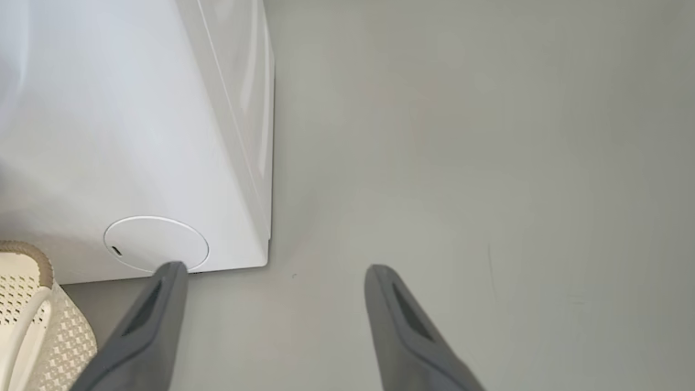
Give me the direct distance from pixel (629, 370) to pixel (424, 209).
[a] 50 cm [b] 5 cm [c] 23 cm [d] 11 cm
c
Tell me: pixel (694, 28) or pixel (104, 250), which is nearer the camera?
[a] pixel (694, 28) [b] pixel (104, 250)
b
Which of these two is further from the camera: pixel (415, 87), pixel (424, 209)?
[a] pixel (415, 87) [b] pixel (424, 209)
a
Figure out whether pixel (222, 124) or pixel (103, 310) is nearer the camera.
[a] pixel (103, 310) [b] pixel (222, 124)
b
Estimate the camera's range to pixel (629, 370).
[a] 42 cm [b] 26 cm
a
